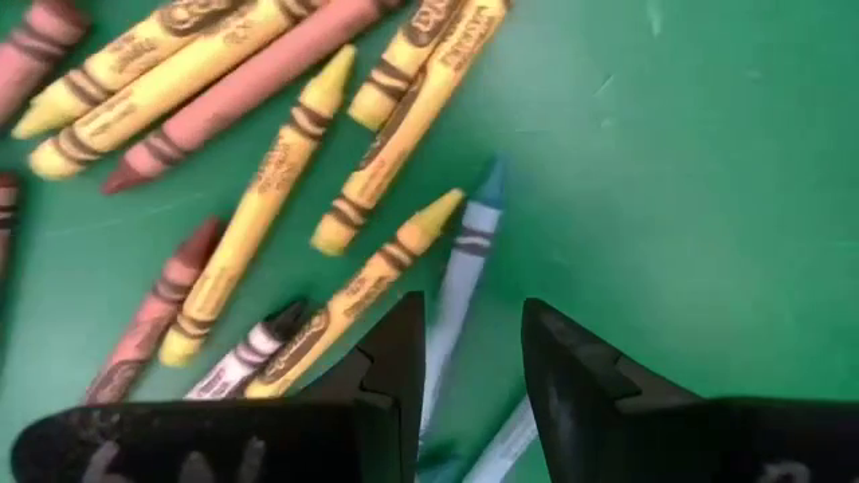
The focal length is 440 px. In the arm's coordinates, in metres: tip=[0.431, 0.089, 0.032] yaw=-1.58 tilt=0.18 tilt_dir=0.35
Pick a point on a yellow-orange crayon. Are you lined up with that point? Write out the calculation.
Yellow-orange crayon: at (475, 22)
Where the gripper would land: (473, 315)
Offset right in the picture ≈ -0.001 m
Offset up in the picture ≈ 0.068 m
Picture right, in the arm's axes = (cos(yaw), sin(yaw)) = (cos(-1.58), sin(-1.58)) = (-0.009, -1.000)
Picture up, in the arm's axes = (-sin(yaw), cos(yaw)) = (1.000, -0.009)
Move = offset right × picture right + offset up × picture up = -0.001 × (-0.009, -1.000) + 0.068 × (1.000, -0.009) = (0.068, 0.000) m
New position = tip + move = (0.431, 0.089) + (0.068, 0.000) = (0.499, 0.089) m
Length of the move = √(0.068² + 0.000²) = 0.068 m
Lined up (within 0.02 m)? 0.068 ≥ 0.02, so no
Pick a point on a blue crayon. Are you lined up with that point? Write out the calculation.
Blue crayon: at (485, 208)
Where the gripper would land: (473, 315)
Offset right in the picture ≈ 0.002 m
Offset up in the picture ≈ 0.028 m
Picture right, in the arm's axes = (cos(yaw), sin(yaw)) = (cos(-1.58), sin(-1.58)) = (-0.009, -1.000)
Picture up, in the arm's axes = (-sin(yaw), cos(yaw)) = (1.000, -0.009)
Move = offset right × picture right + offset up × picture up = 0.002 × (-0.009, -1.000) + 0.028 × (1.000, -0.009) = (0.028, -0.002) m
New position = tip + move = (0.431, 0.089) + (0.028, -0.002) = (0.459, 0.087) m
Length of the move = √(0.028² + (-0.002)²) = 0.028 m
Lined up (within 0.02 m)? 0.028 ≥ 0.02, so no
